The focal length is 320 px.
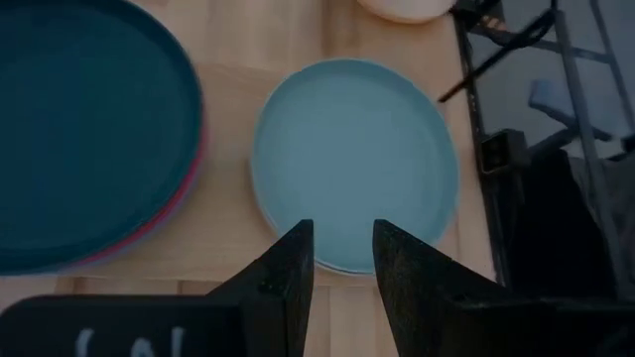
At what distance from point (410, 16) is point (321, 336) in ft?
1.412

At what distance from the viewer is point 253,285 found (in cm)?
6.3

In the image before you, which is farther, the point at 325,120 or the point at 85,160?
the point at 325,120

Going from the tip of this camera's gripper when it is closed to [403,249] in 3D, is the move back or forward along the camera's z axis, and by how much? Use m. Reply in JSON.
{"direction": "back", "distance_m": 0.029}

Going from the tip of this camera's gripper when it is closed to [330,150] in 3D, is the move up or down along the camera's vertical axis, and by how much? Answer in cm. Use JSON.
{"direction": "up", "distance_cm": 4.9}

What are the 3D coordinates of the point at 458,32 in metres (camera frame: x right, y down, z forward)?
(0.215, -0.231, 0.494)

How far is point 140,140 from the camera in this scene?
0.230 m

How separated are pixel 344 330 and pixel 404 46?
37.7 cm

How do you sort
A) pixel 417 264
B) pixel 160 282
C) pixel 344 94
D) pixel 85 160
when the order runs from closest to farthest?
1. pixel 417 264
2. pixel 85 160
3. pixel 160 282
4. pixel 344 94

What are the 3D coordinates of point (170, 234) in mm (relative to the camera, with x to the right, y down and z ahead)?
(-119, 42, 254)

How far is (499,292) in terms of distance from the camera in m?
0.060

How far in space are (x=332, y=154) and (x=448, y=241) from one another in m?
0.174

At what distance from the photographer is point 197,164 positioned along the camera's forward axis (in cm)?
23.0

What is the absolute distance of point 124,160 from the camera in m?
0.225

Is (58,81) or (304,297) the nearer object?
(304,297)

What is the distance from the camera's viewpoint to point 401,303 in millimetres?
81

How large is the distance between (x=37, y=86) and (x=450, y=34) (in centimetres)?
50.3

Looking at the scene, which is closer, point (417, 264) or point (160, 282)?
point (417, 264)

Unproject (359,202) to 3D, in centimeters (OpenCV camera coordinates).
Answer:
(3.8, 2.1, 30.5)

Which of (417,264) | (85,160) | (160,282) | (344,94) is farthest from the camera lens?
(344,94)

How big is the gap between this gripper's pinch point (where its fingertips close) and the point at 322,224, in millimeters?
178

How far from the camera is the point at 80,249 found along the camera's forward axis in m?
0.196

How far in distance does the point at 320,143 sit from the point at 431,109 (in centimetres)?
11.4

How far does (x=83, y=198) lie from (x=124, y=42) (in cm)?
11.9

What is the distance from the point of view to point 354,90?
0.322 metres

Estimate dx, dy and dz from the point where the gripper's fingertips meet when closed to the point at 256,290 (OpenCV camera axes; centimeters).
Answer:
(-2.2, 0.2, -4.8)

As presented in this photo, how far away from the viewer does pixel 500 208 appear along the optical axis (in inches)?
15.87
